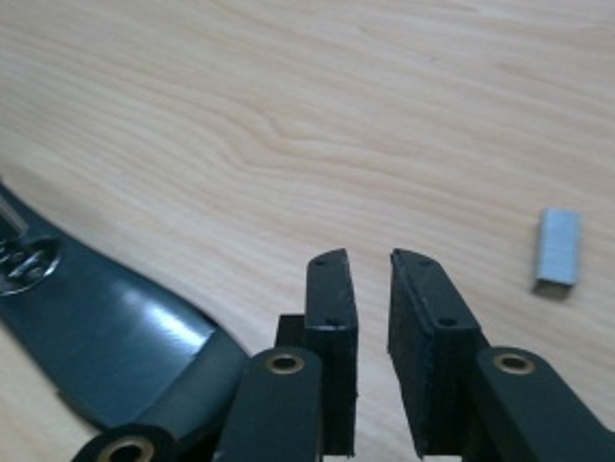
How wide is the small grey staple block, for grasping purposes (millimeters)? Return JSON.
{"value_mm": 13}

